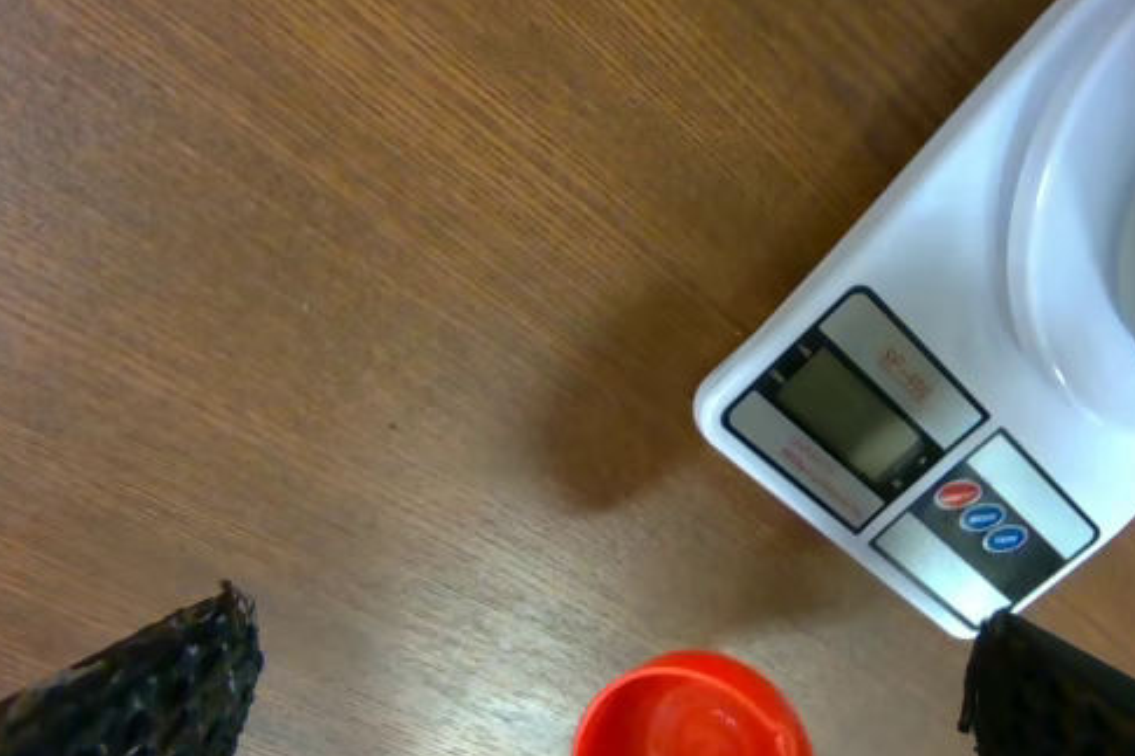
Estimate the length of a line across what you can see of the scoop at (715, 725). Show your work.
Real size ≈ 5.4 cm
Edges: (579, 725), (803, 725)
Apparent size = 803 - 579 = 224 px
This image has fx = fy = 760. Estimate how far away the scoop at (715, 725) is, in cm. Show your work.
Distance from the camera = focal length · real size / apparent size = 760 · 5.4 / 224 = 18.3 cm
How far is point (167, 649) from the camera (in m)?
0.08
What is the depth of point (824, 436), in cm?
22.7
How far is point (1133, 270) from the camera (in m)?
0.19
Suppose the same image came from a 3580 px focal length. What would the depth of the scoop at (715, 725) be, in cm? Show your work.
Distance from the camera = focal length · real size / apparent size = 3580 · 5.4 / 224 = 86.3 cm
